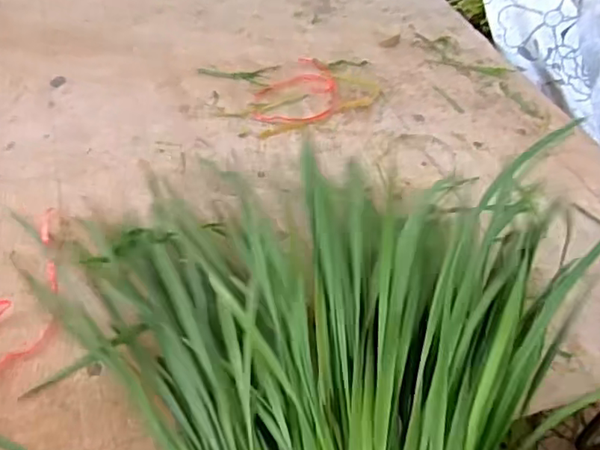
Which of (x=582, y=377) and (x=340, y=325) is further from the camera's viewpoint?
(x=582, y=377)

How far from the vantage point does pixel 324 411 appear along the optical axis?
0.337 m

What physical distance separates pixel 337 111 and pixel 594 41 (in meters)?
0.439

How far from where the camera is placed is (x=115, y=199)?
1.846 ft

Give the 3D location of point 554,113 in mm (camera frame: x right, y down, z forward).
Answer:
(314, -138, 729)

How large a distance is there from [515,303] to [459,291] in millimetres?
36

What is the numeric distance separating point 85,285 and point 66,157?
0.183 meters

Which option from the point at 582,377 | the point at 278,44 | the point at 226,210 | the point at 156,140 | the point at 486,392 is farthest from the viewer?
the point at 278,44

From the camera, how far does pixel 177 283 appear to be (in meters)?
0.467

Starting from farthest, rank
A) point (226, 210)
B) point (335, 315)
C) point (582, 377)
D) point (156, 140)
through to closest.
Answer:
point (156, 140)
point (226, 210)
point (582, 377)
point (335, 315)

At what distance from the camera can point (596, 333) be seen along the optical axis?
0.510 meters

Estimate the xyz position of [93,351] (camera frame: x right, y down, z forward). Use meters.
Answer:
(-0.162, 0.099, 0.445)

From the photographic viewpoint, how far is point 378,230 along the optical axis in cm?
38.2

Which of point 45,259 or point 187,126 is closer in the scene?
point 45,259

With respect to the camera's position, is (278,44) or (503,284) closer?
(503,284)

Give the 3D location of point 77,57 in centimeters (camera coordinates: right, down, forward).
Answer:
(-28.6, -21.5, 72.6)

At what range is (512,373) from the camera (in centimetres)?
33.9

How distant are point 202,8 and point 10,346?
0.581m

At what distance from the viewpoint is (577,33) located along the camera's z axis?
83.0cm

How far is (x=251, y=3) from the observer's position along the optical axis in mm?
866

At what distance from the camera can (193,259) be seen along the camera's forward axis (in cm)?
48.8

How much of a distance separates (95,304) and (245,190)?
0.633ft

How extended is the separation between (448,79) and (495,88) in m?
0.060
